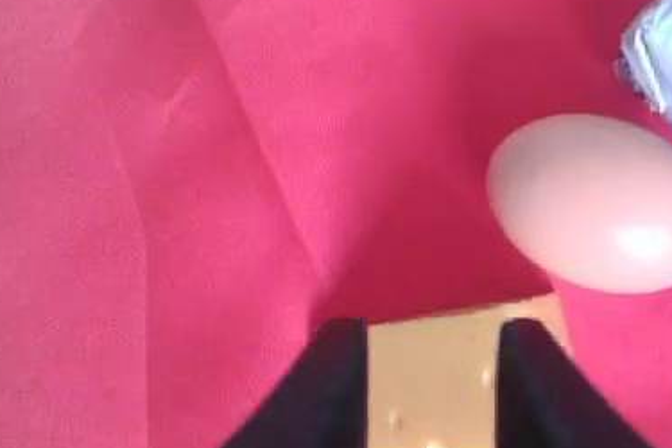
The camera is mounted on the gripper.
If the egg were slid to the cheese, which way would it move in the image, down or up? Answer: down
Tell me if the egg is on the left or right side of the fingertips as seen in the image. Answer: right
Answer right or left: where is the egg relative to the cheese in the photo? Answer: right
